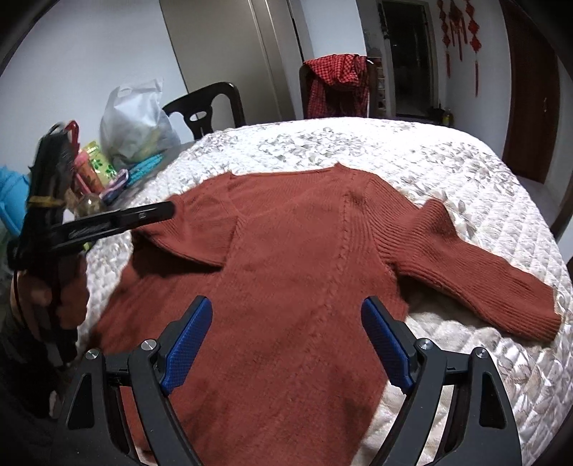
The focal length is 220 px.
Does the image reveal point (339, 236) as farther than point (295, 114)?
No

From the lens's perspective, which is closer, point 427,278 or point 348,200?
point 427,278

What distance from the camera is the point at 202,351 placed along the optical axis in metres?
0.158

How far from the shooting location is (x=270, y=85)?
0.912 meters

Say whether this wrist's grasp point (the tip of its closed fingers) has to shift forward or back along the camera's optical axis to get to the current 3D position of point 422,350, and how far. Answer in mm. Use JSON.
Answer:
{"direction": "back", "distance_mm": 64}

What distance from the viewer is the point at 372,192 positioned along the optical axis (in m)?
0.248

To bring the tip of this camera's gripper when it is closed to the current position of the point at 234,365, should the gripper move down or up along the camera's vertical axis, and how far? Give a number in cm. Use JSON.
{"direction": "down", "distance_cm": 5.8}

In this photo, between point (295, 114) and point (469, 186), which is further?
point (295, 114)

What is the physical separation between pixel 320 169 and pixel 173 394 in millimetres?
332

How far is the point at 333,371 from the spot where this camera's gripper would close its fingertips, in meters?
0.063

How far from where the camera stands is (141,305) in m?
0.204

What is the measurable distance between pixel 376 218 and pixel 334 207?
0.165ft

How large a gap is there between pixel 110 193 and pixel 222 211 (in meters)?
0.497

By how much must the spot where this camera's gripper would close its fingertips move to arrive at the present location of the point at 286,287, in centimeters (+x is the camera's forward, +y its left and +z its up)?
(6.0, 0.0, -0.4)

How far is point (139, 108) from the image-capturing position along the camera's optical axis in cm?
60.5

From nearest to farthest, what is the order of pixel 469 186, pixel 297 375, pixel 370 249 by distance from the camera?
pixel 297 375, pixel 370 249, pixel 469 186

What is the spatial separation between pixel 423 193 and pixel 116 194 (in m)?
0.761

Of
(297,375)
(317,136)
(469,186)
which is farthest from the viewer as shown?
(317,136)

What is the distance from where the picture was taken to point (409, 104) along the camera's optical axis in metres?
2.454

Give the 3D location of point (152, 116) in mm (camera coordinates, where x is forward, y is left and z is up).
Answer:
(644, 516, 483)

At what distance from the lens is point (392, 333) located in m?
0.080

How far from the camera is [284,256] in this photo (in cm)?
21.4

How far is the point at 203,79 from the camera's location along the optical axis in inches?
37.17

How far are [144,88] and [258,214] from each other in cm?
85.2

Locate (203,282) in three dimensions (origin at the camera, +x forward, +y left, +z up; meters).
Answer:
(0.211, 0.082, -0.042)

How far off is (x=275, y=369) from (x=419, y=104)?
372.2 centimetres

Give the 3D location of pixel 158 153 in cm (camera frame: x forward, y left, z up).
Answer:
(72.5, 50.0, 34.8)
